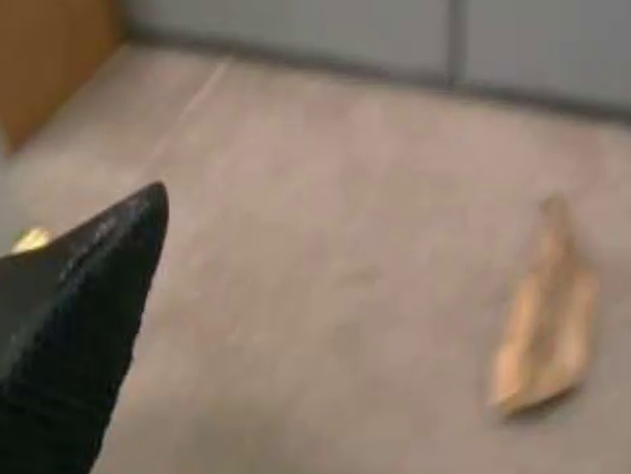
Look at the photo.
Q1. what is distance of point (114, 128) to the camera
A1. ~97.4 centimeters.

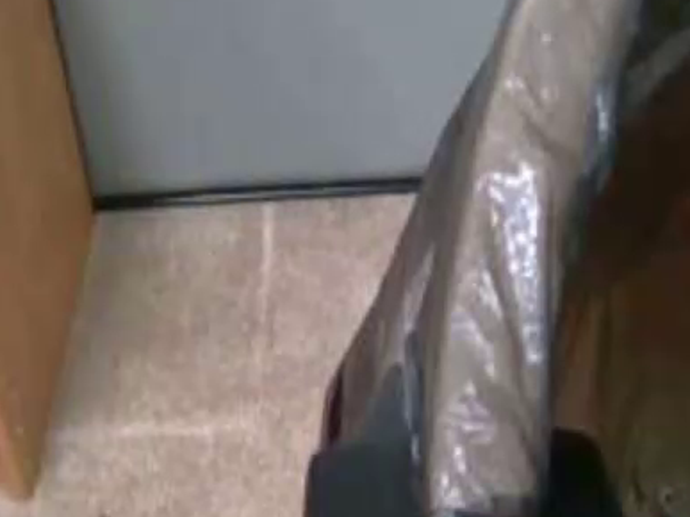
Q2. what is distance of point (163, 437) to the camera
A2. ~82.5 centimeters.

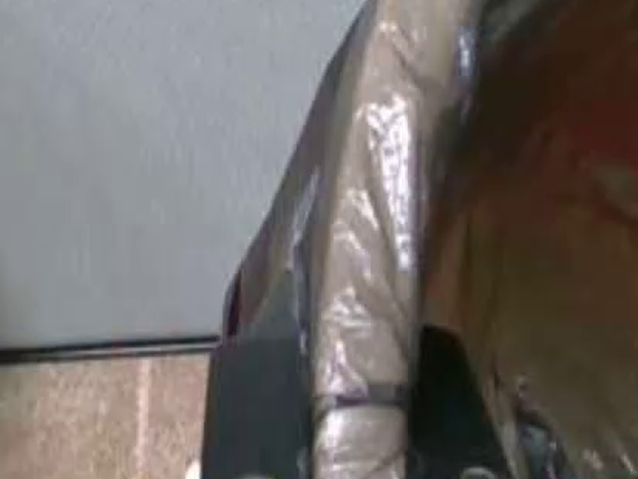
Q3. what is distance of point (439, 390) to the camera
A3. ~12.5 centimeters.

